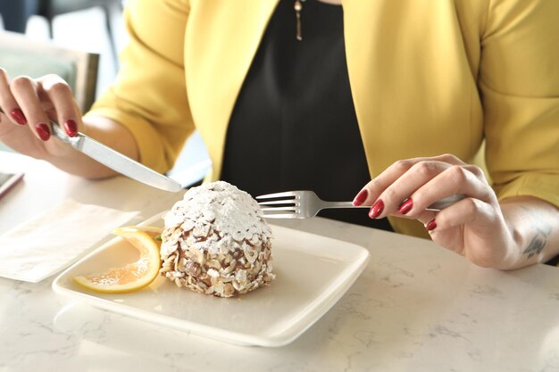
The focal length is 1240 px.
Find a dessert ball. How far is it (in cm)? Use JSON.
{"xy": [216, 242], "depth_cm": 97.2}
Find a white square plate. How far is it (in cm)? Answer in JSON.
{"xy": [243, 313], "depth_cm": 96.7}
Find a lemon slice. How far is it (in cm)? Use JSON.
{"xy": [131, 269], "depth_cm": 102.2}
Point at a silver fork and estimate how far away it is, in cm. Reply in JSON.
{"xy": [317, 204], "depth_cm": 105.5}
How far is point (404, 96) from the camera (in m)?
1.248
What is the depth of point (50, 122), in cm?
114.9
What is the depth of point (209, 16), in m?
1.324
